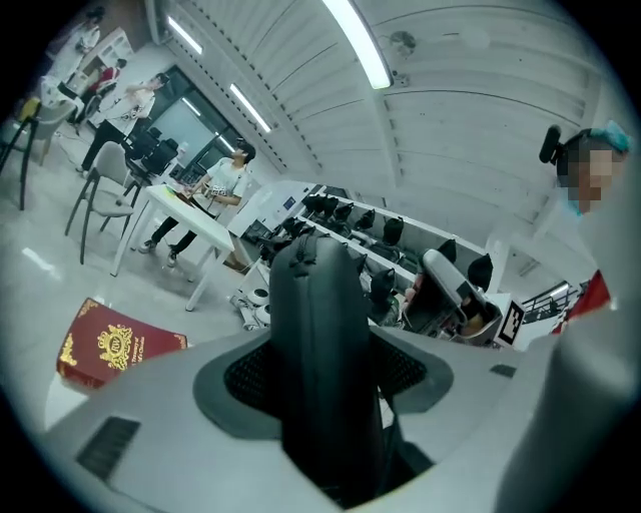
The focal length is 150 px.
> Estimate the true distance between the spot at pixel (182, 241) and the spot at pixel (377, 172). Spell it out.
two hundred ninety-five centimetres
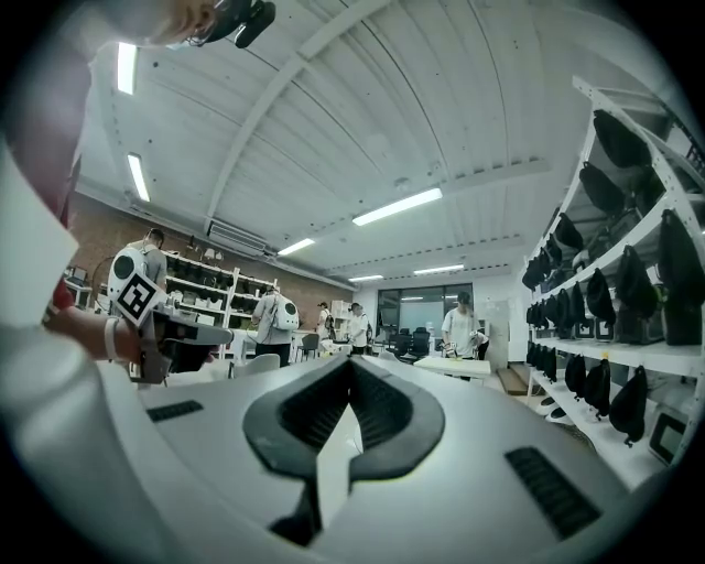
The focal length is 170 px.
> Estimate the true distance between the spot at pixel (468, 264) and the spot at pixel (232, 169). Spell it out.
five hundred fifty-five centimetres
